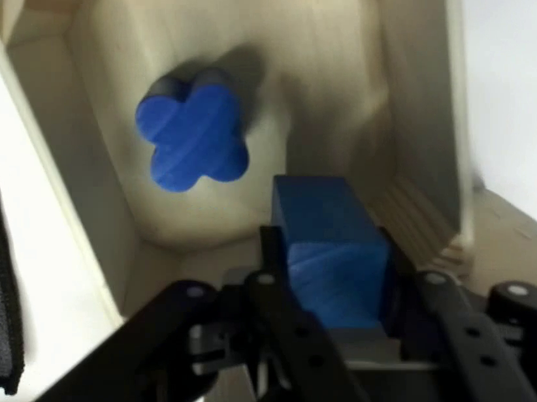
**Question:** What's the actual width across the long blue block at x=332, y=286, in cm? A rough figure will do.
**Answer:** 3 cm

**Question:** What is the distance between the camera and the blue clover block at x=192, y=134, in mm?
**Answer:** 164 mm

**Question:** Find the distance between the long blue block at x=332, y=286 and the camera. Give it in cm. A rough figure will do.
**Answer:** 15 cm

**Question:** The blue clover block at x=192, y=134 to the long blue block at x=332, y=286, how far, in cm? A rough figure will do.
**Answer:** 7 cm

